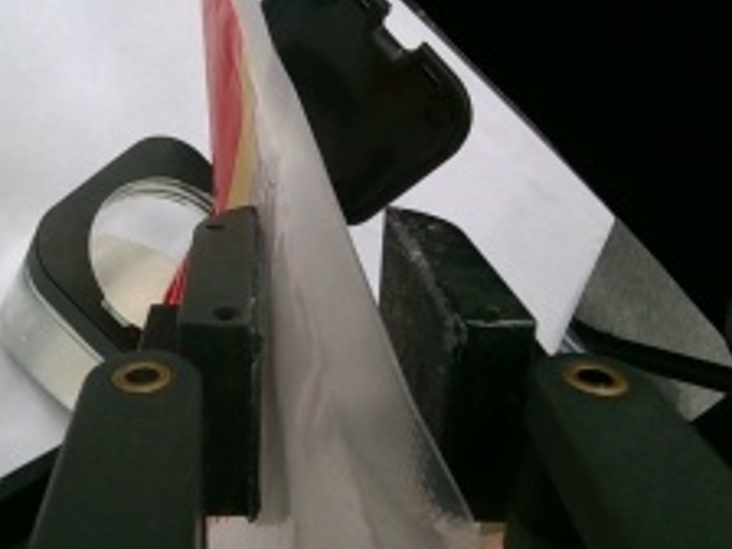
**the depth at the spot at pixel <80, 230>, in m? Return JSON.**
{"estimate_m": 0.21}

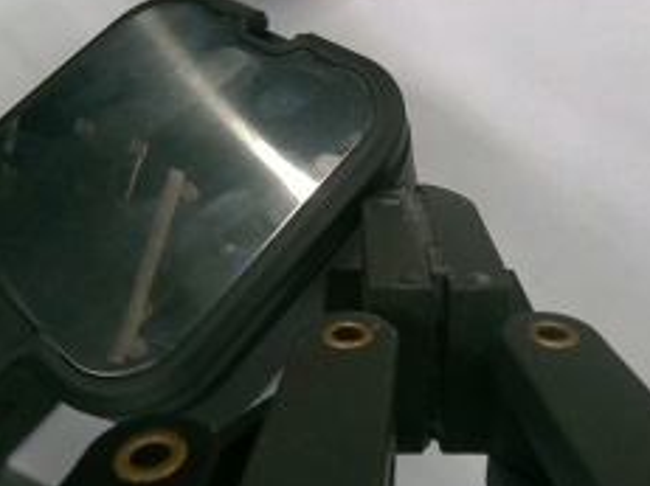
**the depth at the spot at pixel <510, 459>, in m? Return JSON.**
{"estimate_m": 0.07}

